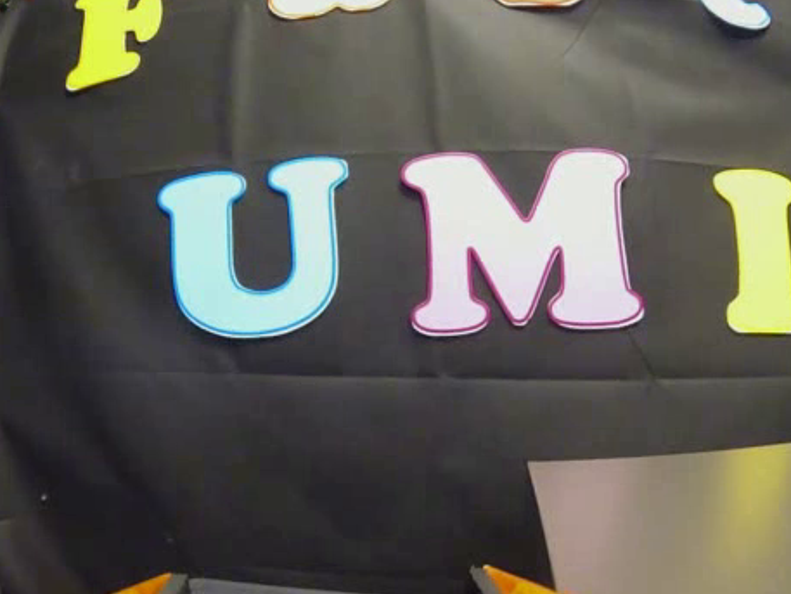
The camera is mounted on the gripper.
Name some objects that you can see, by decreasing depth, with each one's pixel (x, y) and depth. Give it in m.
- blue letter U: [208, 293]; 0.883 m
- pink letter M: [575, 219]; 0.771 m

